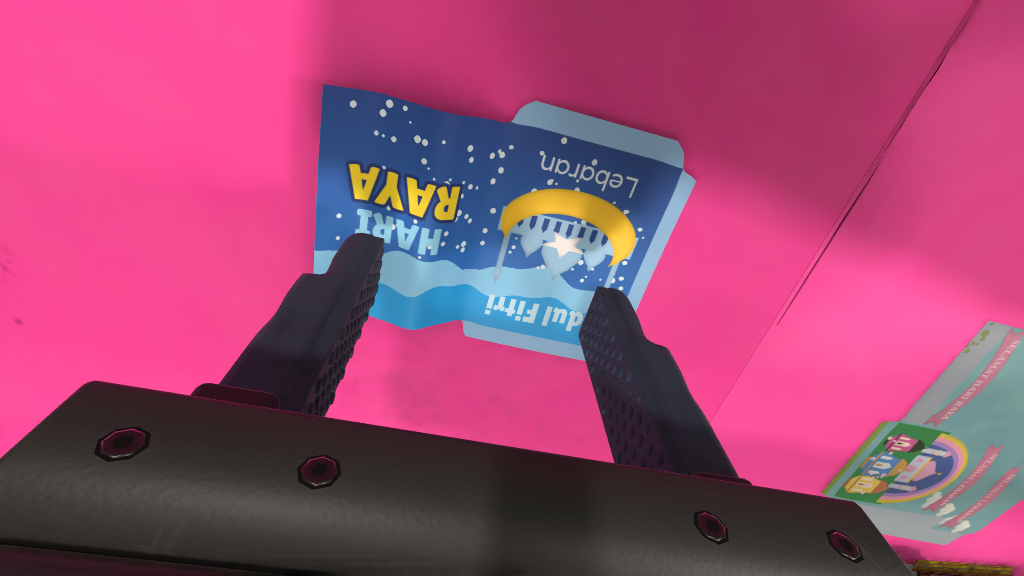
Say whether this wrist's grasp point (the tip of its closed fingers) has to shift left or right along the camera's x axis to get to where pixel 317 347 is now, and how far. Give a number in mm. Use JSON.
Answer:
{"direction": "left", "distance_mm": 30}

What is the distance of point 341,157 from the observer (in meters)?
0.157

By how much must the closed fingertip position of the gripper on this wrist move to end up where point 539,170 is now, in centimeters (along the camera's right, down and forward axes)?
(1.8, -4.3, 2.3)

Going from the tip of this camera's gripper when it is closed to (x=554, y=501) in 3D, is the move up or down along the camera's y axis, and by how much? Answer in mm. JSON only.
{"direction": "down", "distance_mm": 27}

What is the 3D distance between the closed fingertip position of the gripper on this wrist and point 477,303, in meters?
0.050

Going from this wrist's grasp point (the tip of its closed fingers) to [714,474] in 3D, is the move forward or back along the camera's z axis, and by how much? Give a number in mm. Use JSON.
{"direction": "back", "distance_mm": 64}

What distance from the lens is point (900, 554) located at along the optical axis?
0.307 metres

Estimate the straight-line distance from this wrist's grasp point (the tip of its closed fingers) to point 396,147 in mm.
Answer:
57

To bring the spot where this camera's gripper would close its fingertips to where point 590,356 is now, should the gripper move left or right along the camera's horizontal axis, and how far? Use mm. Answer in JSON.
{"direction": "right", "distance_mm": 31}

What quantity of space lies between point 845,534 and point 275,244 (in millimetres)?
191

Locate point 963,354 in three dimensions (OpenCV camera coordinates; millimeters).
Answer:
(214, 32, 227)

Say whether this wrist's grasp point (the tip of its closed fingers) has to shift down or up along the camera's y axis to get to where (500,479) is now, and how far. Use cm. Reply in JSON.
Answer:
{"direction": "down", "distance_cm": 2.4}

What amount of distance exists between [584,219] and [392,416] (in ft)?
0.436

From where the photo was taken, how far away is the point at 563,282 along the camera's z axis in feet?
0.652

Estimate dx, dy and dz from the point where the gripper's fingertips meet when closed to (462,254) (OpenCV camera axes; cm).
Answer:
(-1.1, -1.3, 3.3)

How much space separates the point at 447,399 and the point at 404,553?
0.182m

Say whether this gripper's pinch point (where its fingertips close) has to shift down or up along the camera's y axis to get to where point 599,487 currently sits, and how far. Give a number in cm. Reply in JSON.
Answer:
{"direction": "down", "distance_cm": 2.6}

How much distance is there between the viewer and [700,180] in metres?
0.181

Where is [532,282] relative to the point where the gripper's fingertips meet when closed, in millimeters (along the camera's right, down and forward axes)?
(16, -3, 45)

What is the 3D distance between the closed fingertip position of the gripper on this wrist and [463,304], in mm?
50
